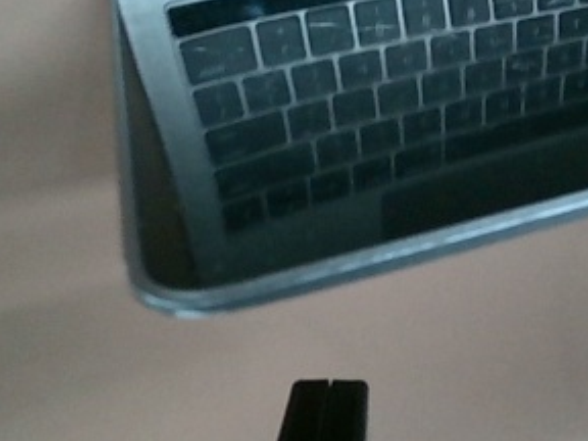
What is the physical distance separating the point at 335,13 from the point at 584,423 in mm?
279

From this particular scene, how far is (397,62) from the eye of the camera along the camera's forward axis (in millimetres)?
176

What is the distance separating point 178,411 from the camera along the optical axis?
0.336 metres

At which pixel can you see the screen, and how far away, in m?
(540, 101), 0.154 m

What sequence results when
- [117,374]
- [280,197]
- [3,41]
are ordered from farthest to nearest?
[117,374], [3,41], [280,197]

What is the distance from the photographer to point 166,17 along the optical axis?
0.702ft

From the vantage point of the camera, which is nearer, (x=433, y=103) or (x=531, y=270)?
(x=433, y=103)

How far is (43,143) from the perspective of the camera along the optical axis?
0.281 m

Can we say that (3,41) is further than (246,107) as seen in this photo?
Yes

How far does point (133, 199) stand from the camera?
5.31 inches

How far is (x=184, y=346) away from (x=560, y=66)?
0.205 m

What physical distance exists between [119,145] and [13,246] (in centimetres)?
15.8

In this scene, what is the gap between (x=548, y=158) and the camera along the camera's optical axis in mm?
135

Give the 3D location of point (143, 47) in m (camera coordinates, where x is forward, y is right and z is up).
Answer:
(0.196, -0.037, 0.043)

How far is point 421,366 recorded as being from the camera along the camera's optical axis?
0.356 meters

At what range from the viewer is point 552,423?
38.9 centimetres

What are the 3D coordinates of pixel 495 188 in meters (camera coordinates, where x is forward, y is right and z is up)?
(0.128, 0.033, 0.005)

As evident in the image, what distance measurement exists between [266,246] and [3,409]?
0.757 feet
